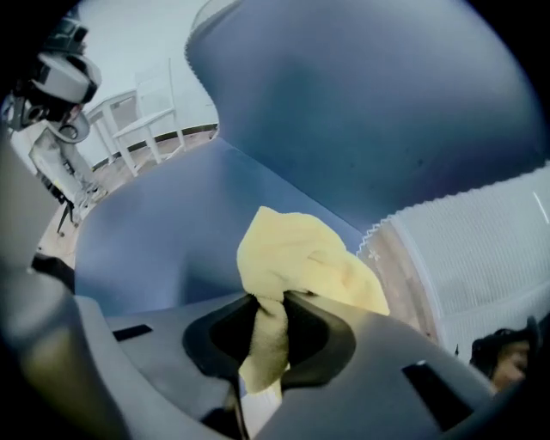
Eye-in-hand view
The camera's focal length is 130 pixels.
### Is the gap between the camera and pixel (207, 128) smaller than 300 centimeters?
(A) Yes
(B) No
A

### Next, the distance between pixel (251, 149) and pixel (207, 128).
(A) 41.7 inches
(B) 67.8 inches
B

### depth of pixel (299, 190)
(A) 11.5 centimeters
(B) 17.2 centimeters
B

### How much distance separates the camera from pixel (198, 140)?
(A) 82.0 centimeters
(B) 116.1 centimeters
B

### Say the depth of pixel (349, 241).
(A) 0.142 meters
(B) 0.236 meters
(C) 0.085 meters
A

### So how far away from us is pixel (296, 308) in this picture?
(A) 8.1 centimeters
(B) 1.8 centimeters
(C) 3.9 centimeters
A

